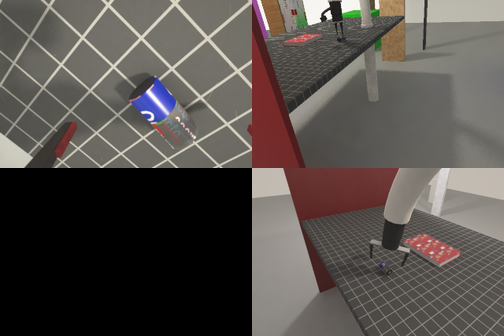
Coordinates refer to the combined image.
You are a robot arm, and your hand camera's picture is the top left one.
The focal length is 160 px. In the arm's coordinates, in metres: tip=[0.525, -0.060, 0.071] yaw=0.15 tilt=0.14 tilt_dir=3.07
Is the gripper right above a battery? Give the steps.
Battery: at (164, 113)
Where the gripper would land: (161, 115)
Gap right in the image ≈ 0.001 m
Gap up in the image ≈ 0.002 m
Image right, in the arm's axes = (cos(yaw), sin(yaw)) = (cos(0.15), sin(0.15)) = (0.989, 0.149)
Image up, in the arm's axes = (-sin(yaw), cos(yaw)) = (-0.149, 0.989)
Move = gap right * image right + gap up * image up = 0.001 * (0.989, 0.149) + 0.002 * (-0.149, 0.989) = (0.001, 0.002) m
New position = tip + move = (0.525, -0.060) + (0.001, 0.002) = (0.526, -0.058) m
Distance to move = sqrt(0.001^2 + 0.002^2) = 0.002 m
Lined up (within 0.02 m)? 0.002 < 0.02, so yes
